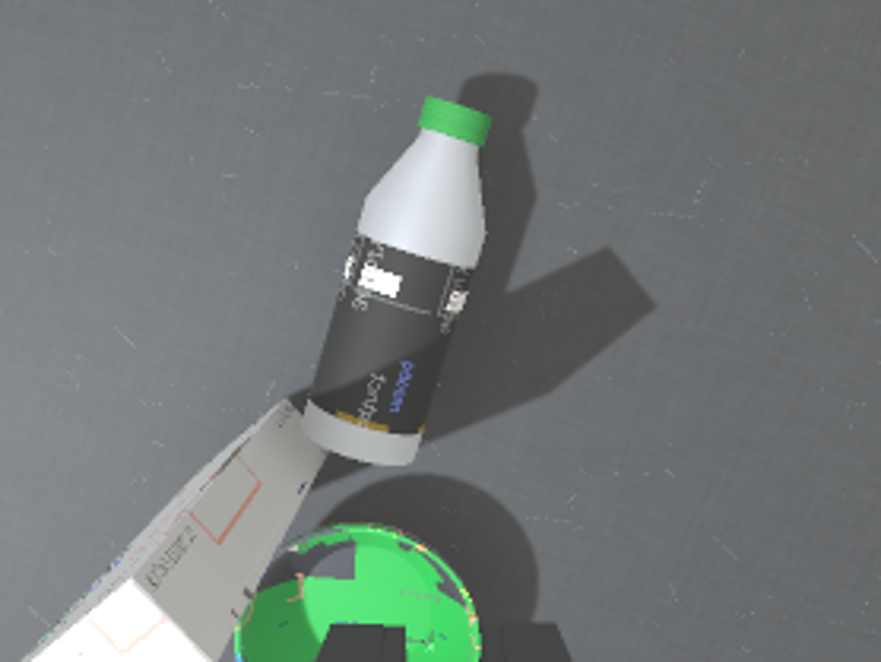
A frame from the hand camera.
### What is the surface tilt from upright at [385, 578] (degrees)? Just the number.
90

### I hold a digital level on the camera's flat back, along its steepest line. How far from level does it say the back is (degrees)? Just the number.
9

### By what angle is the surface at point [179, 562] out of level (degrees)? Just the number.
90

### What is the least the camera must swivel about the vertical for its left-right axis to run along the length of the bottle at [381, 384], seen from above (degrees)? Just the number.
73

